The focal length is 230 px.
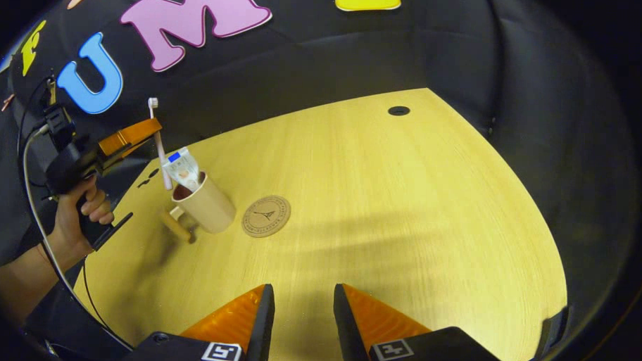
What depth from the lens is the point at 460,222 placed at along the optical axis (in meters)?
0.253

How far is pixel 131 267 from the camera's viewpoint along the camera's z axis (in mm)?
361

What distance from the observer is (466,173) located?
310mm

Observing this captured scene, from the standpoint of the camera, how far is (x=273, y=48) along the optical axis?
0.508m

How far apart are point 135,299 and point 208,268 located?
0.725ft

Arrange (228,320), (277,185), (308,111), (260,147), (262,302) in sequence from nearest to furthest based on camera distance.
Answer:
(228,320) → (262,302) → (277,185) → (260,147) → (308,111)

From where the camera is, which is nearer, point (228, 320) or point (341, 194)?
point (228, 320)

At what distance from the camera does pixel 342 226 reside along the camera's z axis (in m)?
0.309

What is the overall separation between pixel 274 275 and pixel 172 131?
725mm

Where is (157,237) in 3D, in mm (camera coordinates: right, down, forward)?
(-383, 152, 416)

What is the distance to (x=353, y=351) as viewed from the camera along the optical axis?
0.069 meters

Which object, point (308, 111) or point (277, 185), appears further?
point (308, 111)

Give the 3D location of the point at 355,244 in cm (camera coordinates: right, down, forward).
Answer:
(4.7, 9.3, 27.9)

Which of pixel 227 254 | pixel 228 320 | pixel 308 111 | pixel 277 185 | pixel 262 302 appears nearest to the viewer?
pixel 228 320

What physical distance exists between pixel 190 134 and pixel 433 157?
2.523 feet

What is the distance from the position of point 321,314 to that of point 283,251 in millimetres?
118

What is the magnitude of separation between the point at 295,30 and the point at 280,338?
0.708 meters

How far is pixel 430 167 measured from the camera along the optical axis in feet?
1.130

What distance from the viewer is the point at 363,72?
1.875 ft

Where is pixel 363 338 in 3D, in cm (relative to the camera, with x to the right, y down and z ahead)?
(2.2, 8.0, 7.7)

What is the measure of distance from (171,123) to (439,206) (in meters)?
0.837

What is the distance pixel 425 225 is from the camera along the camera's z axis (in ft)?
0.881

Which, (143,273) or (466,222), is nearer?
(466,222)
